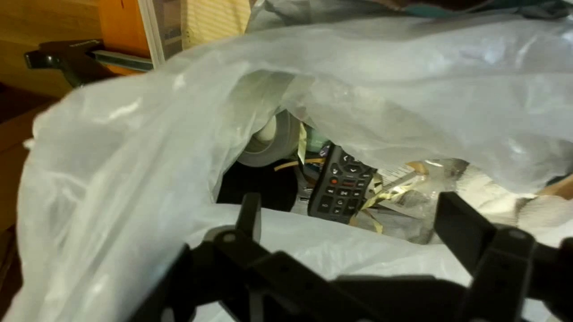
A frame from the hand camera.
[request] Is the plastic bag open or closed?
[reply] The plastic bag is open, with some of its contents showing.
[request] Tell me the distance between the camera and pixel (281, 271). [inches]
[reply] 3.6
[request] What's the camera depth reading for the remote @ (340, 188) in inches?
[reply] 11.6
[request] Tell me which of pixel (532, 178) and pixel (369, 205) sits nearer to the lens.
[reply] pixel (532, 178)
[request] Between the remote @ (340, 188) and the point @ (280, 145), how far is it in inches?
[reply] 2.7
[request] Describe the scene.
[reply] A whitish, translucent plastic bag fills most of the view, and a black remote lies inside it among crinkled clear wrapping and other mixed items. The dark fingers of a gripper reach in from the bottom edge. At the upper left, there's a wooden surface with a black and orange object beside a clear plastic container.
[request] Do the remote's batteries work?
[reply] I can't tell from the photo whether the remote has working batteries.
